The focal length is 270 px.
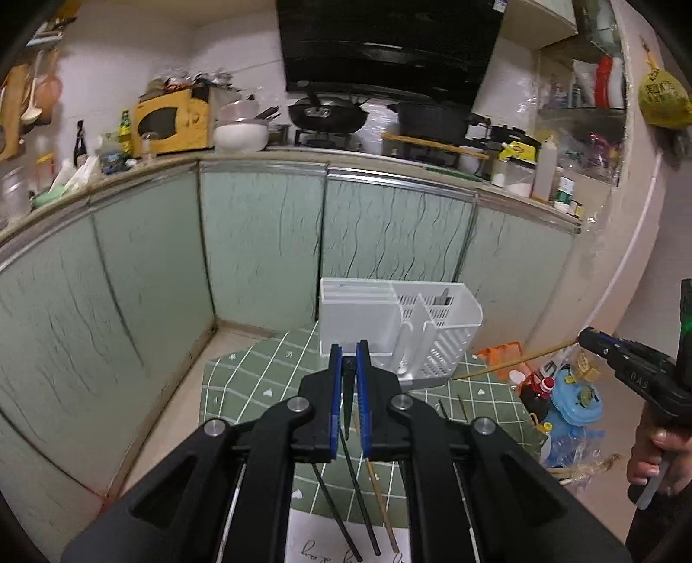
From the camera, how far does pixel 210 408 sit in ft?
1.258

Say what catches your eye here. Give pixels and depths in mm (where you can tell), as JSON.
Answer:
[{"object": "black chopstick", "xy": [347, 389]}, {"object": "green checked table", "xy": [260, 380], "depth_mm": 428}, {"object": "white paper sheet", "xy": [329, 545]}, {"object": "wooden chopstick", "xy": [519, 357]}]

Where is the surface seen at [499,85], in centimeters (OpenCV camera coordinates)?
(78.1, -103.2, 88.0)

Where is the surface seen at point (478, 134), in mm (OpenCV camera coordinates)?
(660, -762, 1041)

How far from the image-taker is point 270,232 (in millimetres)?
842

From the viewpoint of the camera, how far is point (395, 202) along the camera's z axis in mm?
746

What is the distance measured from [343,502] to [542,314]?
99.8 cm

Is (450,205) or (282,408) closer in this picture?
(282,408)

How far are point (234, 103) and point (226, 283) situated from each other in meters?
0.672

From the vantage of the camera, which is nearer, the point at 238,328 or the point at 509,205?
the point at 509,205

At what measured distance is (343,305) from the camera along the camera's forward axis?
348mm

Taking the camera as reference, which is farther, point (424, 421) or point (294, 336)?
point (294, 336)

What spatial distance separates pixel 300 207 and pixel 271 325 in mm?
514

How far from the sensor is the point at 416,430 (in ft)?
0.212

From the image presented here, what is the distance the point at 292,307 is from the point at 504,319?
0.815m

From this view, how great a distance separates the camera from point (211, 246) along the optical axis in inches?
35.25

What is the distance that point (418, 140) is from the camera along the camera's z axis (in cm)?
79.3

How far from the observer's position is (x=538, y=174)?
2.254 ft
